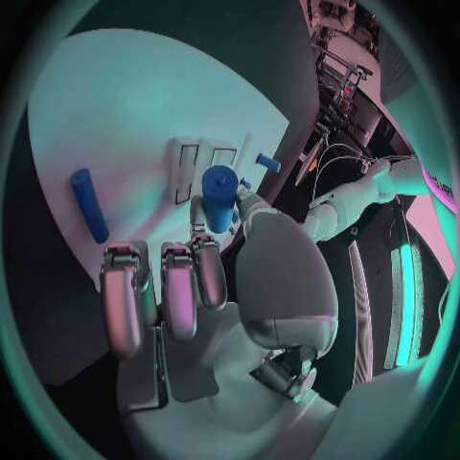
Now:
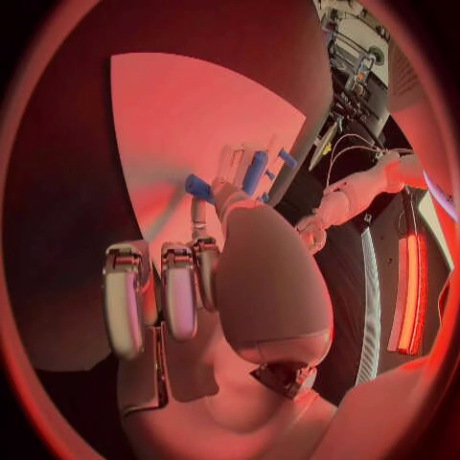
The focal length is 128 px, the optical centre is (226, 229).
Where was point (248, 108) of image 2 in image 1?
[205, 91]
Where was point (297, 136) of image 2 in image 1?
[279, 143]
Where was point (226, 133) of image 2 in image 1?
[172, 122]
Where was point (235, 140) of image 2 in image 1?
[188, 133]
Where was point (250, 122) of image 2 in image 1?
[210, 110]
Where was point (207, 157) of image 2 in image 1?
[146, 154]
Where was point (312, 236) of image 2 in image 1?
hidden
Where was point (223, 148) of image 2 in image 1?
[170, 142]
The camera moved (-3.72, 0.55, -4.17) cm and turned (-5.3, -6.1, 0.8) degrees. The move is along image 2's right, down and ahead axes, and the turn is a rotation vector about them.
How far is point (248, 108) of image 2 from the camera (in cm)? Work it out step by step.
In image 1: (205, 91)
Lens distortion: too large to triangulate
Depth by eye ≈ 12.3 cm
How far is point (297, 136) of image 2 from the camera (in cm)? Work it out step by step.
In image 1: (279, 143)
Lens distortion: too large to triangulate
Depth by eye ≈ 29.1 cm
